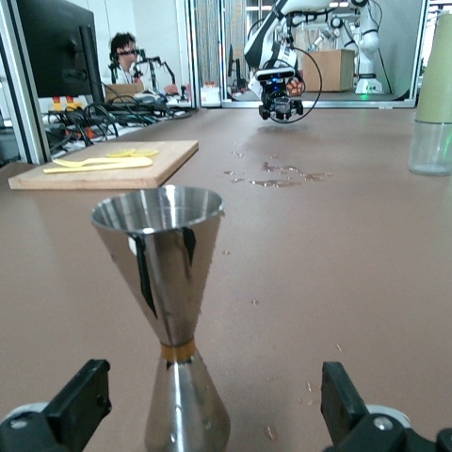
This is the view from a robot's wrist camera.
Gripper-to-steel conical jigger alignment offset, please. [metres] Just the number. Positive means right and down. (-0.015, -0.066)
